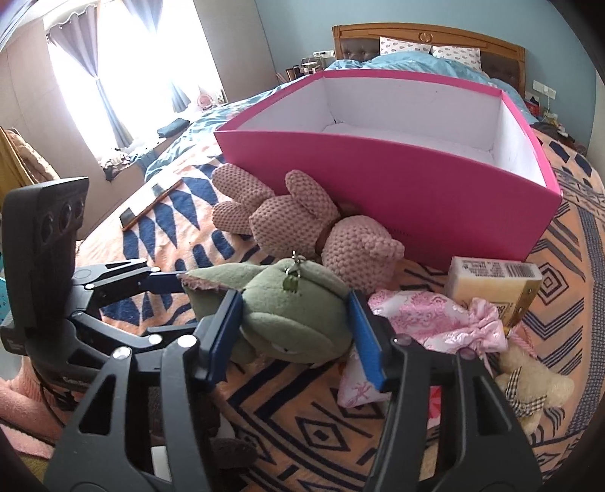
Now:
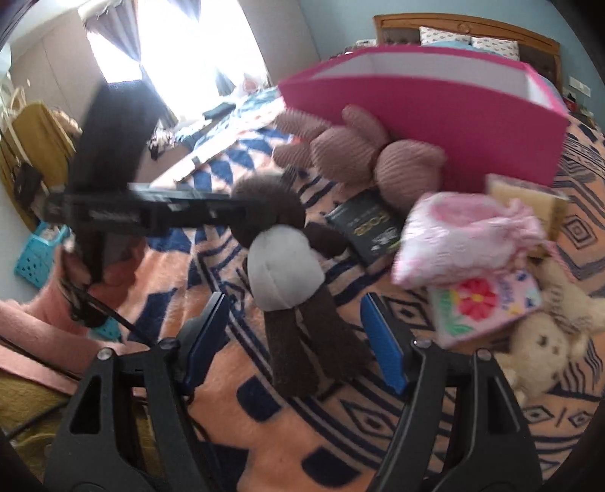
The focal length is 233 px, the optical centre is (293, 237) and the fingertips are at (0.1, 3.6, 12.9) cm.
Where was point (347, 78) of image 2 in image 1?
[291, 133]
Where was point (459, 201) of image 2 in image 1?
[417, 309]
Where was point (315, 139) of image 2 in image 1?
[253, 213]
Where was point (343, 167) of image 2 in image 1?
[286, 249]
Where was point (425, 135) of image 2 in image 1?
[381, 205]
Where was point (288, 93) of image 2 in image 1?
[226, 145]
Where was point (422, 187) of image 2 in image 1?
[375, 282]
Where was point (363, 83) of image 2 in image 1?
[309, 142]
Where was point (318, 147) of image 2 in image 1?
[258, 224]
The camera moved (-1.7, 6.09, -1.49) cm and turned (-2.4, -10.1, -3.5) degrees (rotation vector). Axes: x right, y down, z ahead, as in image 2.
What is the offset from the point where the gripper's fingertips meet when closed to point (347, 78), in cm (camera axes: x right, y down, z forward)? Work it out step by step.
Same point in image 1: (291, 133)
Lens distortion: too large to triangulate
Depth by eye ≈ 15.7 cm
Right of the camera ≈ 4.5 cm
Down from the camera ≈ -13.3 cm
Offset = (right, down, depth) - fingertips = (4.5, -13.3, 15.7) - (0.1, 3.6, 12.9) = (4.4, -16.9, 2.8) cm
Would closing now pinch that exact spot? no
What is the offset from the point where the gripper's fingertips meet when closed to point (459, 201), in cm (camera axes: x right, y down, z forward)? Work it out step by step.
Same point in image 1: (417, 309)
Lens distortion: too large to triangulate
Depth by eye ≈ 11.3 cm
Right of the camera ≈ 10.0 cm
Down from the camera ≈ -2.2 cm
Offset = (right, down, depth) - fingertips = (10.0, -2.2, 11.3) - (0.1, 3.6, 12.9) = (9.9, -5.8, -1.6) cm
Would closing now pinch that exact spot? no
